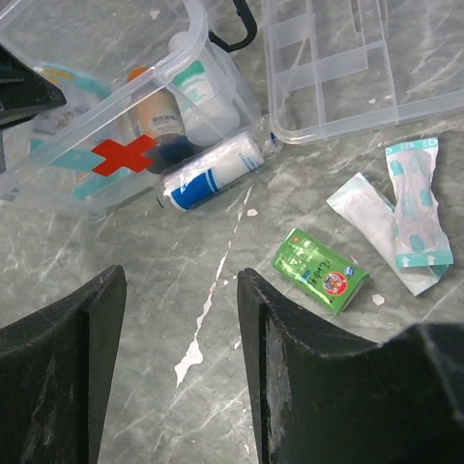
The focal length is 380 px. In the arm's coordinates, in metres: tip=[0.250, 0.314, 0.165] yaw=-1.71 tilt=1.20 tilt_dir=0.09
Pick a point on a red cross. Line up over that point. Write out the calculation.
Red cross: pixel (118, 157)
Spot straight below the gripper: (295, 298)
Gap right in the image ≈ -0.114 m
Gap up in the image ≈ 0.109 m
Image right, in the arm's axes = (cos(yaw), sin(yaw)) = (cos(-1.71), sin(-1.71)) = (-0.139, -0.990)
Image up, in the arm's axes = (-sin(yaw), cos(yaw)) = (0.990, -0.139)
Move = gap right × image right + gap up × image up = -0.114 × (-0.139, -0.990) + 0.109 × (0.990, -0.139) = (0.124, 0.098) m
Goal = tip + move = (0.250, 0.314) + (0.124, 0.098) = (0.374, 0.412) m
Length of the move = √(0.124² + 0.098²) = 0.158 m
Lined up to begin with (within 0.02 m)? 0.158 ≥ 0.02, so no
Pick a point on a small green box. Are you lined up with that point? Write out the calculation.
Small green box: pixel (325, 275)
Spot straight below the gripper: (295, 298)
Gap right in the image ≈ 0.026 m
Gap up in the image ≈ 0.013 m
Image right, in the arm's axes = (cos(yaw), sin(yaw)) = (cos(-1.71), sin(-1.71)) = (-0.139, -0.990)
Image up, in the arm's axes = (-sin(yaw), cos(yaw)) = (0.990, -0.139)
Move = gap right × image right + gap up × image up = 0.026 × (-0.139, -0.990) + 0.013 × (0.990, -0.139) = (0.009, -0.028) m
Goal = tip + move = (0.250, 0.314) + (0.009, -0.028) = (0.259, 0.286) m
Length of the move = √(0.009² + (-0.028)²) = 0.029 m
Lined up (within 0.02 m)? 0.029 ≥ 0.02, so no
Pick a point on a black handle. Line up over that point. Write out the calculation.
Black handle: pixel (249, 26)
Spot straight below the gripper: (295, 298)
Gap right in the image ≈ 0.001 m
Gap up in the image ≈ 0.180 m
Image right, in the arm's axes = (cos(yaw), sin(yaw)) = (cos(-1.71), sin(-1.71)) = (-0.139, -0.990)
Image up, in the arm's axes = (-sin(yaw), cos(yaw)) = (0.990, -0.139)
Move = gap right × image right + gap up × image up = 0.001 × (-0.139, -0.990) + 0.180 × (0.990, -0.139) = (0.178, -0.026) m
Goal = tip + move = (0.250, 0.314) + (0.178, -0.026) = (0.428, 0.288) m
Length of the move = √(0.178² + (-0.026)²) = 0.180 m
Lined up to begin with (within 0.02 m)? 0.180 ≥ 0.02, so no
